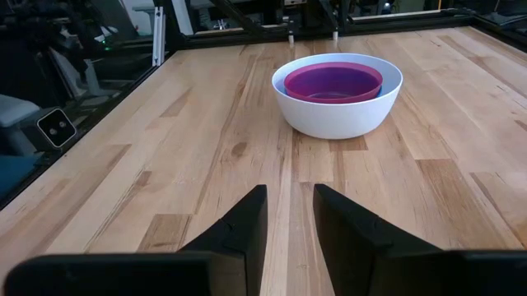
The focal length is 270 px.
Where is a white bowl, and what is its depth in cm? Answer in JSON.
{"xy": [324, 120], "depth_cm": 29.9}
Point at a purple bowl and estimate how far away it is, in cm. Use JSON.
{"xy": [335, 82], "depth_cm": 38.2}
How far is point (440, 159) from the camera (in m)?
0.284
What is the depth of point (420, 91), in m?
0.404
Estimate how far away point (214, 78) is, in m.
0.532
